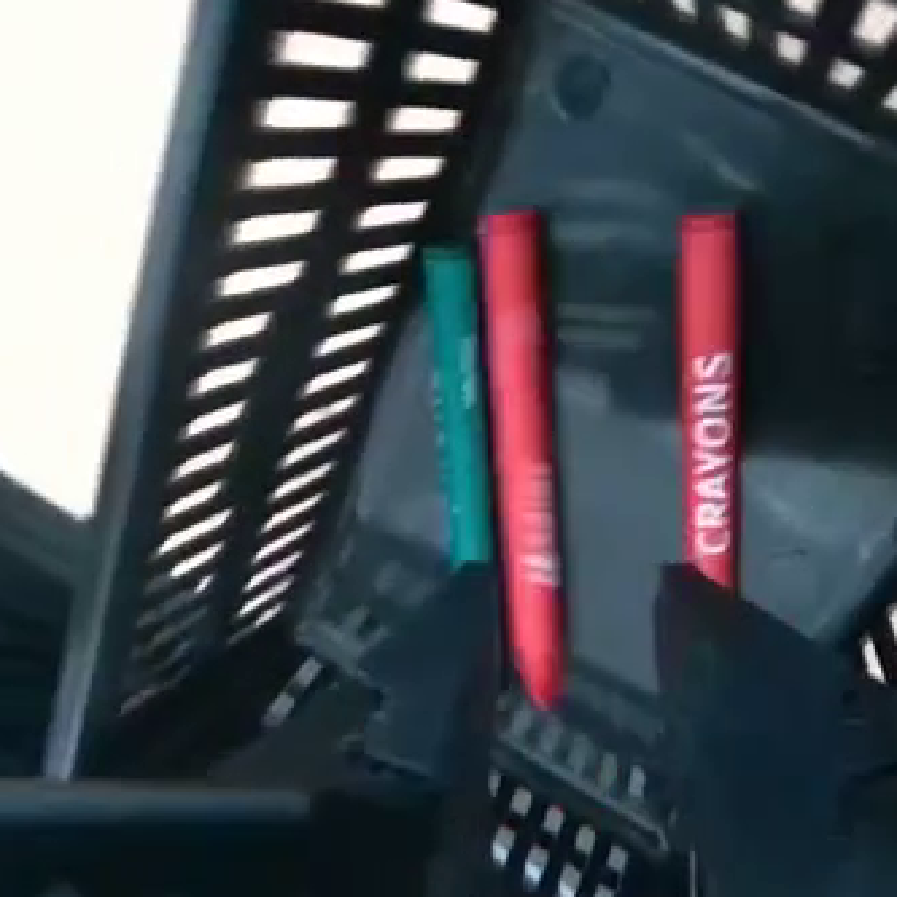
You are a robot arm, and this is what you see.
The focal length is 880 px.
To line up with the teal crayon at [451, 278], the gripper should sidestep left.
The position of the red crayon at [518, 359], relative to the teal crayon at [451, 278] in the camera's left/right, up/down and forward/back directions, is 1.0 centimetres to the right, 1.2 centimetres down and 0.2 centimetres forward.
